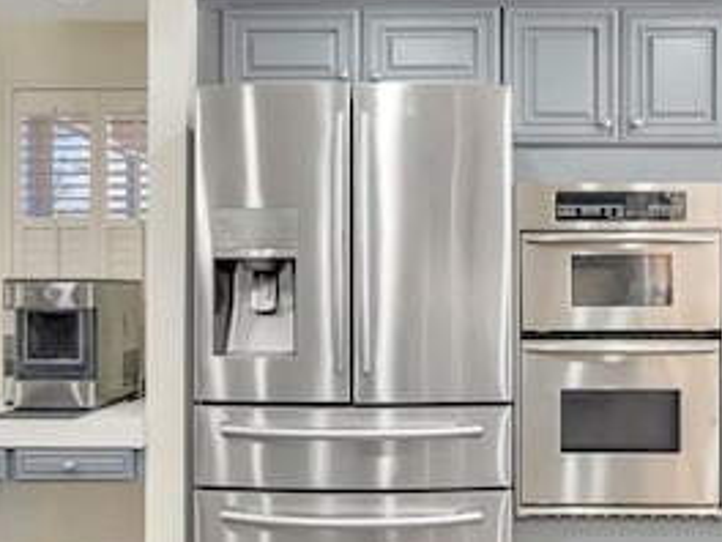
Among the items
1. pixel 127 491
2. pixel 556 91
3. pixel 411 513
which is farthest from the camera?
pixel 127 491

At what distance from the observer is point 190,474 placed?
8.45 feet

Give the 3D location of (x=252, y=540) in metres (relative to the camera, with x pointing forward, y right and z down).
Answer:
(2.35, -0.33, 0.83)

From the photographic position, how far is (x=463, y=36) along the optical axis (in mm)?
2724

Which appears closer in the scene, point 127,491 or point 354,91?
point 354,91

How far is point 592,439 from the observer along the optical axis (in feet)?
8.62

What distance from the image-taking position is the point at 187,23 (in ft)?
8.76

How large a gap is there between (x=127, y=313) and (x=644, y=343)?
1.94 meters

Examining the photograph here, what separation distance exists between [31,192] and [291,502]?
77.0 inches

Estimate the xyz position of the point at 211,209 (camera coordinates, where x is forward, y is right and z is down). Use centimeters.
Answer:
(240, -45, -19)

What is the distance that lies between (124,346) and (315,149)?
119cm

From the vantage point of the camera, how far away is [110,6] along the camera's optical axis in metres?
3.23

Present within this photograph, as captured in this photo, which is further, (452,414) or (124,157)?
(124,157)

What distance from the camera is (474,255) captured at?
233 centimetres

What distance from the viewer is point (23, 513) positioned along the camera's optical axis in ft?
11.1

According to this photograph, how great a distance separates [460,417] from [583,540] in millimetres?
770

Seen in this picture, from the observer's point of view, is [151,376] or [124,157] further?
[124,157]

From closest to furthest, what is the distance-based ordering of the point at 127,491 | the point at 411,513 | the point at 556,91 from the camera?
the point at 411,513 < the point at 556,91 < the point at 127,491

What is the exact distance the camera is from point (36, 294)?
8.84 ft

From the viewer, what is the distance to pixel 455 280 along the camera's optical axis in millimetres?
2329

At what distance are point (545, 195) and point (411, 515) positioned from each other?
3.87ft

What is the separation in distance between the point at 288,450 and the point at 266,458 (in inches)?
2.9

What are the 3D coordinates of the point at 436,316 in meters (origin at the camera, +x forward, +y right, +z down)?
(2.33, 0.24, 0.14)
